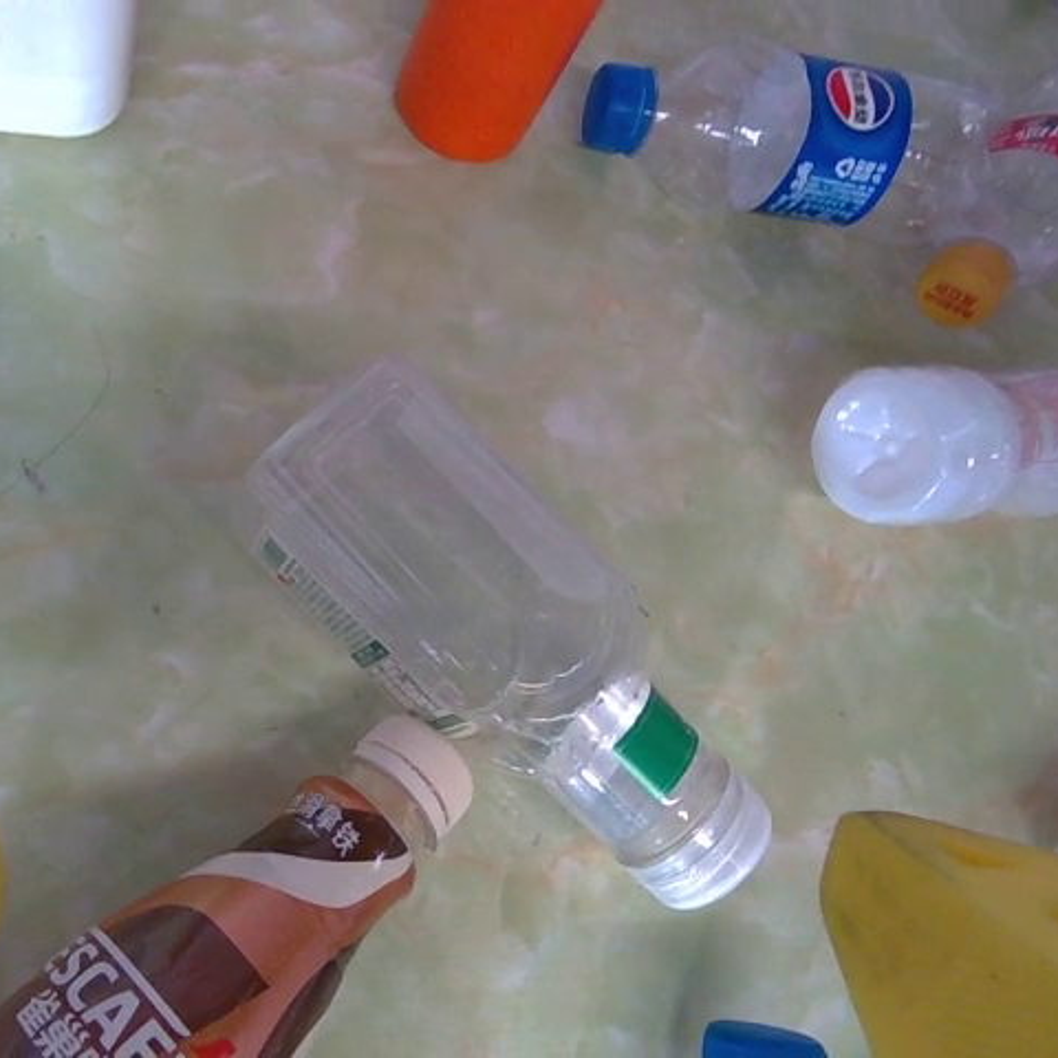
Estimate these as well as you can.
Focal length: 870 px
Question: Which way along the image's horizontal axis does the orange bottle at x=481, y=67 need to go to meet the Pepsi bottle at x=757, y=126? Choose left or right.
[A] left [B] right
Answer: [B]

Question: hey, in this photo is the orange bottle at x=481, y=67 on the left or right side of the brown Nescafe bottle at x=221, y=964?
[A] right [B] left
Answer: [A]

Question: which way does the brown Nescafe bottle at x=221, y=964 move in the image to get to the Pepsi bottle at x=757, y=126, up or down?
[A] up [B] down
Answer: [A]

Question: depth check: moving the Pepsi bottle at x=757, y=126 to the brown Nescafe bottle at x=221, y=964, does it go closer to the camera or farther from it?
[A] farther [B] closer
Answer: [B]

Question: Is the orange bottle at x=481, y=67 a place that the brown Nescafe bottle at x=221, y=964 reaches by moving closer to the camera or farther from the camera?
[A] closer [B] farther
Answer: [B]

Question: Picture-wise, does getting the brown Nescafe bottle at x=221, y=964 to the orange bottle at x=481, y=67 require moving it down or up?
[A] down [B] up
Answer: [B]

